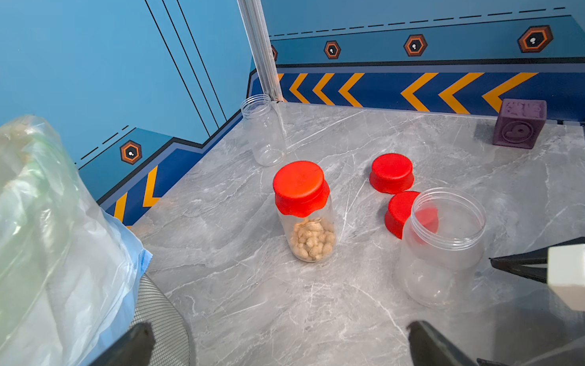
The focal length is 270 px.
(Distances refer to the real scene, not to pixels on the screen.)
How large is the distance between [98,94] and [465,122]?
2.301ft

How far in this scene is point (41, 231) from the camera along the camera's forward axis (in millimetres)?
147

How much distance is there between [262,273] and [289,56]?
0.593 m

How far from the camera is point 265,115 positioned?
1.694ft

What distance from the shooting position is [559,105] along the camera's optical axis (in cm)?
53.8

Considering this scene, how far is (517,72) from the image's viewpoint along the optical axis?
1.762 feet

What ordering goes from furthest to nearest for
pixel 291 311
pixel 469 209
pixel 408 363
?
pixel 291 311, pixel 408 363, pixel 469 209

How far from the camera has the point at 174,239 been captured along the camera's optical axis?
1.613 feet

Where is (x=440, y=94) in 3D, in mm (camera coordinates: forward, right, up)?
(633, 341, 193)

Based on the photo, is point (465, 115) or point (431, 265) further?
point (465, 115)

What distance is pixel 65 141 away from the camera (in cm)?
44.3

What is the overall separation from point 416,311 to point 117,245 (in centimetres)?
33.2

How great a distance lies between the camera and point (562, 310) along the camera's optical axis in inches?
11.72

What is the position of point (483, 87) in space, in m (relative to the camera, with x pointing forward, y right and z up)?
(0.580, 0.403, 0.190)

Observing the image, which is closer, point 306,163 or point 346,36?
point 306,163

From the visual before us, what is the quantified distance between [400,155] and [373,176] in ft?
0.196

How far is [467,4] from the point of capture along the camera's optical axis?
0.510 meters

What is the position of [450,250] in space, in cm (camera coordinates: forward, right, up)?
(24.8, 14.4, -5.8)

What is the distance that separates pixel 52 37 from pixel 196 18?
29.2 centimetres

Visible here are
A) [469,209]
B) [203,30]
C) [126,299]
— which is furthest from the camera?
[203,30]

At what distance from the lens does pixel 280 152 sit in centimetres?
58.5

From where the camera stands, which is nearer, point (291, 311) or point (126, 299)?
point (126, 299)

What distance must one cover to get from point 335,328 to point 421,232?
0.157m
